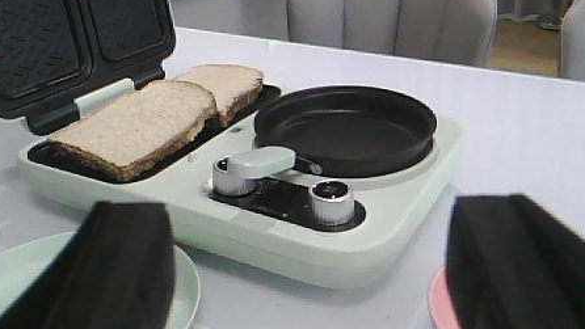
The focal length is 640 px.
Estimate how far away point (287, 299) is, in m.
0.469
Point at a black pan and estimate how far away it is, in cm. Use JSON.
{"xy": [352, 130], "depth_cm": 61.5}
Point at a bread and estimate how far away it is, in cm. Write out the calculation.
Location: (151, 121)
Opposite edges: (82, 162), (210, 92)
Size in pixels = √((210 - 82)² + (162 - 92)²) = 146 px
Physical size ≈ 13.4 cm
Distance from the camera = focal length · physical size / size in pixels = 640 · 13.4 / 146 = 58.7 cm
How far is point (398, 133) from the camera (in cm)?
60.4
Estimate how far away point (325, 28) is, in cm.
151.0
